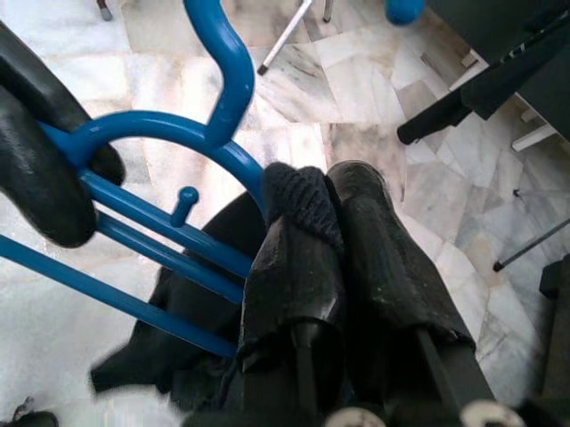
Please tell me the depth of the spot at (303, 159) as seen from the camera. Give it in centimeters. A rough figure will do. about 109 cm
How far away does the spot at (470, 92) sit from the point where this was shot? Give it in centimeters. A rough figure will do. about 93 cm
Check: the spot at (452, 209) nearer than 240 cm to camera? yes
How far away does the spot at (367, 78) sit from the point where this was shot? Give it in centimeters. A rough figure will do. about 134 cm
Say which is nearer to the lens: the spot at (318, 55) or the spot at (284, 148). the spot at (284, 148)
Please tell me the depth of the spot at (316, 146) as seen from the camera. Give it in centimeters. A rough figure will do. about 113 cm
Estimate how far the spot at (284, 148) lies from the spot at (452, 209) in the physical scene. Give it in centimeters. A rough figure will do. about 65 cm
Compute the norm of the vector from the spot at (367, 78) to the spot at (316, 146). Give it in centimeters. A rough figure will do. about 41 cm
